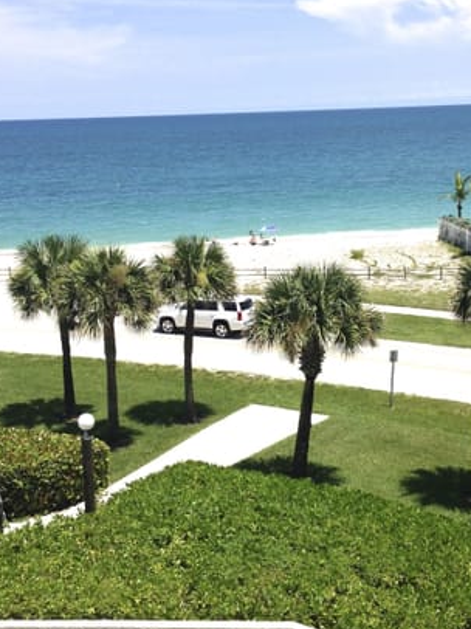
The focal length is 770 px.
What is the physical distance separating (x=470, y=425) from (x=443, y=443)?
1.82m

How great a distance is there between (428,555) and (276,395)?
12.1 m

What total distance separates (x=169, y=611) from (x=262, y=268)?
114ft

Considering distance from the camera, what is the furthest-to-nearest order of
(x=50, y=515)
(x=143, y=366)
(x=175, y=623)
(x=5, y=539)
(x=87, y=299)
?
1. (x=143, y=366)
2. (x=87, y=299)
3. (x=50, y=515)
4. (x=5, y=539)
5. (x=175, y=623)

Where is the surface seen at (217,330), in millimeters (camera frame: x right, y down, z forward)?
(-708, 653, 31214)

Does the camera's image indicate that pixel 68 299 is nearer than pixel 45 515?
No

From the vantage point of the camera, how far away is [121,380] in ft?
87.0

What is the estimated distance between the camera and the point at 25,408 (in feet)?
78.0

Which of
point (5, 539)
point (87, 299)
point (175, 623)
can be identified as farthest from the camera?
point (87, 299)

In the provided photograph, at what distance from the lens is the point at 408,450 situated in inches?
793

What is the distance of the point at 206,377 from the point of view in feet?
86.6

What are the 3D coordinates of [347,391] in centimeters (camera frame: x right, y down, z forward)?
(366, 249, 2487)

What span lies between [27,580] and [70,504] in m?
5.75

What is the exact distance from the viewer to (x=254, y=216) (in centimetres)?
7578

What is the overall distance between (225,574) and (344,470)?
25.3ft

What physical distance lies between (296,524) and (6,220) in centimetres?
6850

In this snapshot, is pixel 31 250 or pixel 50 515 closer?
pixel 50 515

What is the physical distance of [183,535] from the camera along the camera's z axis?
43.5 feet

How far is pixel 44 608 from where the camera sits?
427 inches

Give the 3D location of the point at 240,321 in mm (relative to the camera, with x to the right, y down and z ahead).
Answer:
(228, 275, 30811)

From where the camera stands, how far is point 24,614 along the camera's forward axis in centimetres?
1086

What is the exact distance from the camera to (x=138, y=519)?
13999 mm

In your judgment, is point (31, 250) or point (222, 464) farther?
point (31, 250)
